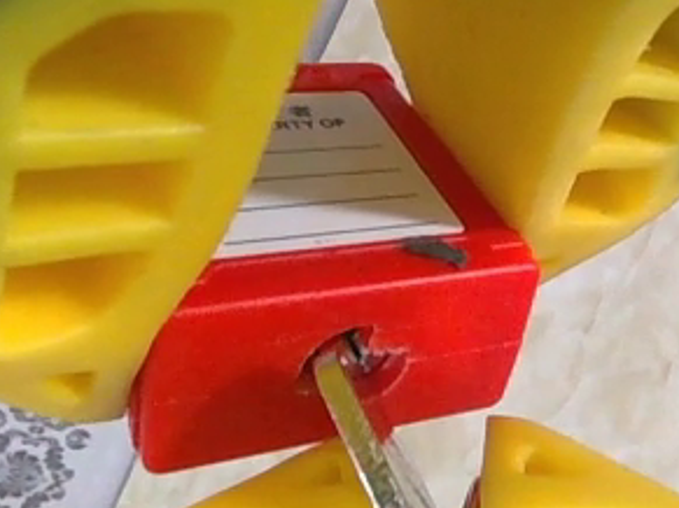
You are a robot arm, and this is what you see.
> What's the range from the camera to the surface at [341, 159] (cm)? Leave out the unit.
9.6
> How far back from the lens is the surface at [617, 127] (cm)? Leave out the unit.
8.3
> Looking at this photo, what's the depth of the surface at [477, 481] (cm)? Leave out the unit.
8.3
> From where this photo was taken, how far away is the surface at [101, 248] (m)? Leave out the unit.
0.064
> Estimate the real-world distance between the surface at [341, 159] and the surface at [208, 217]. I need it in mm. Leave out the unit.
33
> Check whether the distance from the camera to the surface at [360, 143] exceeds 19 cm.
no
